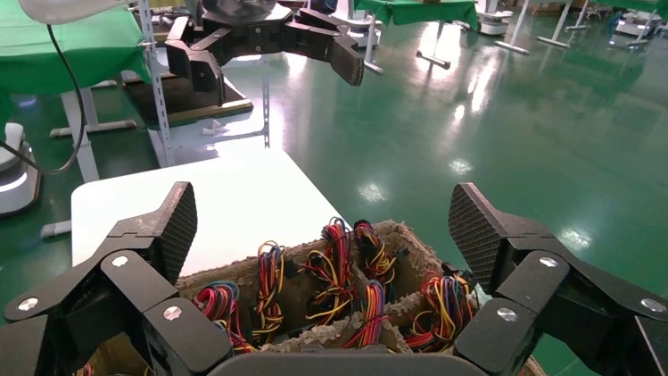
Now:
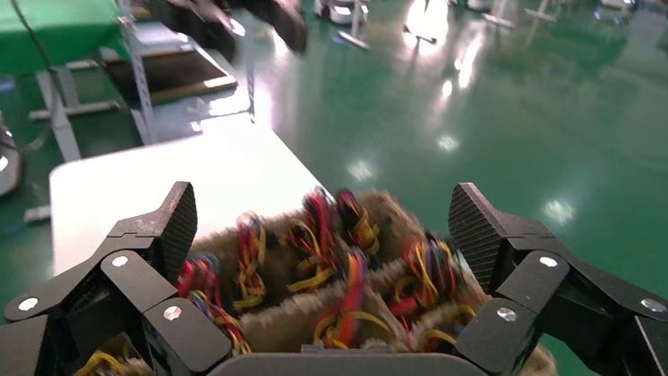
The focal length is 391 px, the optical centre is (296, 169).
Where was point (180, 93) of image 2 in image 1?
[197, 114]
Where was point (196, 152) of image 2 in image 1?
[212, 174]
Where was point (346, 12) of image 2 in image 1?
[360, 36]
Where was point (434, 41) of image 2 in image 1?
[447, 65]
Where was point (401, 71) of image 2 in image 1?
[414, 95]
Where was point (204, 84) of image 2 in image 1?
[220, 105]
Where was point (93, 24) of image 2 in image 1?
[117, 48]
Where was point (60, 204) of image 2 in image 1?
[80, 223]
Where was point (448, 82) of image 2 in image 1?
[460, 107]
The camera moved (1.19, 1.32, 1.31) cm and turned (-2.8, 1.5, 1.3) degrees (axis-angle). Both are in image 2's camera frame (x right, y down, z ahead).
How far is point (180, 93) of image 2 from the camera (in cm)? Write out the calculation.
Match in image 1: (197, 114)
Lens distortion: small
With the camera's turn undone = (197, 114) rotated by (2.8, -1.5, -1.3) degrees = (184, 96)
Parallax in x = 184 − 180 = 4 px, too small to triangulate
Depth ≈ 163.1 cm
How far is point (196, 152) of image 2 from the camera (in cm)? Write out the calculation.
Match in image 1: (212, 174)
Lens distortion: small
With the camera's turn undone = (212, 174) rotated by (2.8, -1.5, -1.3) degrees = (201, 157)
Parallax in x = 201 − 196 = 5 px, too small to triangulate
Depth ≈ 100.7 cm
